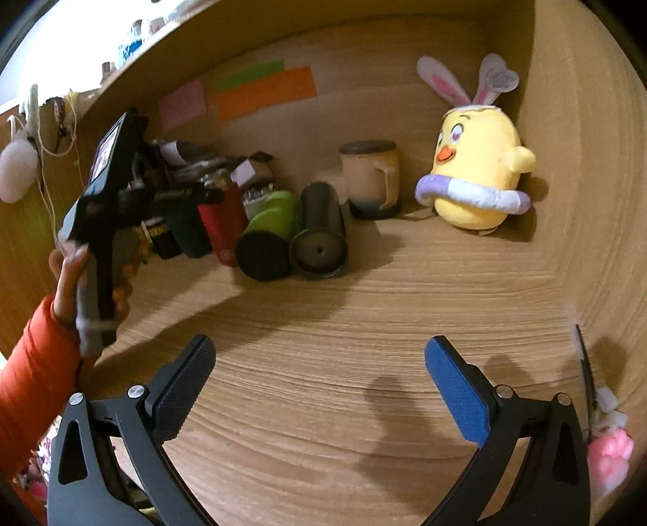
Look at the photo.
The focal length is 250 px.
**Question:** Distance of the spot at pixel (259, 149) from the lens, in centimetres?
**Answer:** 45.1 cm or so.

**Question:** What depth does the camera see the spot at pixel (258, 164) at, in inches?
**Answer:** The camera is 16.9 in from the spot at pixel (258, 164).

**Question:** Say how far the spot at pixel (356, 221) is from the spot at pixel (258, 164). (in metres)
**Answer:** About 0.212 m, straight-line.

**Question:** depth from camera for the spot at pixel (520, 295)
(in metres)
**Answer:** Somewhere near 0.193 m.

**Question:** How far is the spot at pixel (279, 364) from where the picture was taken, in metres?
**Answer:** 0.190 m from the camera.

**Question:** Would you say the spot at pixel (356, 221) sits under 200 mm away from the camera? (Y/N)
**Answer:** N

